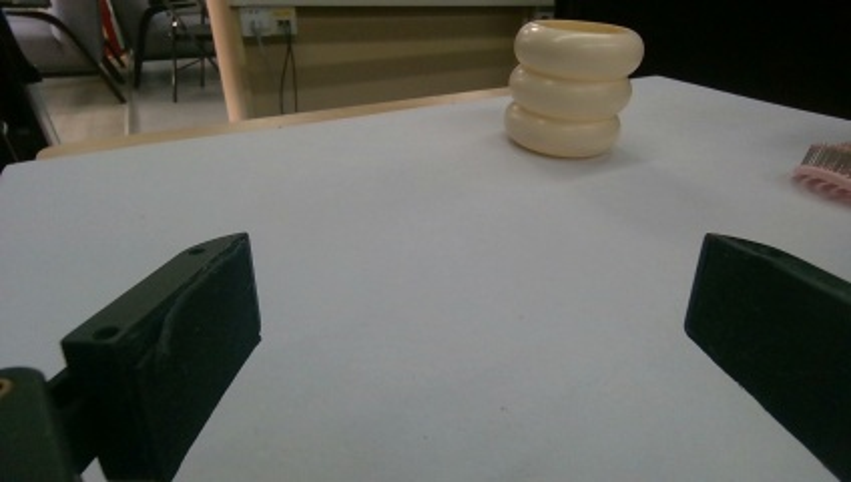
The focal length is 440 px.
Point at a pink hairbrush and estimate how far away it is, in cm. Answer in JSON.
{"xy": [823, 173], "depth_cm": 33.6}
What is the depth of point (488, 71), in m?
1.890
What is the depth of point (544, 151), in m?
0.375
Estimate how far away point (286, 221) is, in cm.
27.6
